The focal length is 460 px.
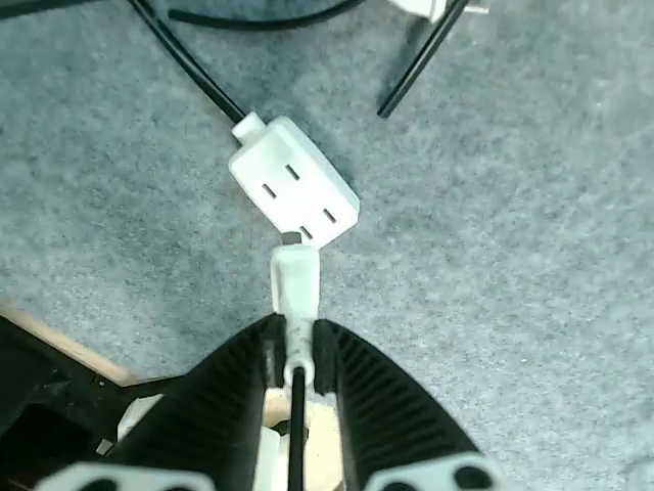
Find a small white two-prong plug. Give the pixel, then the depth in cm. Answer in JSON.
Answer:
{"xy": [294, 281], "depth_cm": 13.2}

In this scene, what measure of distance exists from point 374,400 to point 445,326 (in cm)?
13.7

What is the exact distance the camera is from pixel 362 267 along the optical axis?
0.688ft

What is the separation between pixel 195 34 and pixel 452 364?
190mm

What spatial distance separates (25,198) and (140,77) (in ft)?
0.255

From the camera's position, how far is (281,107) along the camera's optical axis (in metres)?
0.177

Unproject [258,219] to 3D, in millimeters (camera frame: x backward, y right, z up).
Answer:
(-199, -35, 12)

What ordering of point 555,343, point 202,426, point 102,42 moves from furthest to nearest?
point 555,343, point 102,42, point 202,426

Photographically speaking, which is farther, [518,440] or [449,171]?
[518,440]

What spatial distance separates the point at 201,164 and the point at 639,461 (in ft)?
0.966

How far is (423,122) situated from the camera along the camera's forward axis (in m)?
0.177

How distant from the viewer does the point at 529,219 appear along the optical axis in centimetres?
19.5

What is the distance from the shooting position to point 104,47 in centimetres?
16.8

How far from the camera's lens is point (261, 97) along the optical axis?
175 mm

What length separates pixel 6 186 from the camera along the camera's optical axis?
194 mm

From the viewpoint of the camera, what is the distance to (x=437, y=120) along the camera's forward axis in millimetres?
177

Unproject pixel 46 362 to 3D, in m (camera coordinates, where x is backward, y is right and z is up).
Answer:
(-0.234, -0.148, -0.059)

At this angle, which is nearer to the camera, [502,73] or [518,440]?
[502,73]
